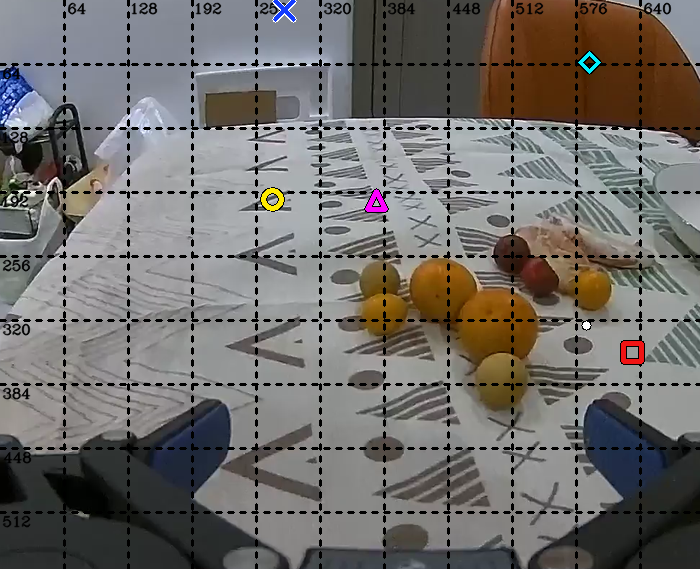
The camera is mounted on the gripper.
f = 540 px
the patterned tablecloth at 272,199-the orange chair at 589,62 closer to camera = The patterned tablecloth
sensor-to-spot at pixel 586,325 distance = 310 mm
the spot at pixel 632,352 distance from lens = 287 mm
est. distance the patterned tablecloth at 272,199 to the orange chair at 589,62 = 728 mm
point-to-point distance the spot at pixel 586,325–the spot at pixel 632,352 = 35 mm
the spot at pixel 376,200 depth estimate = 441 mm
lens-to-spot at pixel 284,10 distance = 1608 mm
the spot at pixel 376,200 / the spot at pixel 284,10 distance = 1456 mm
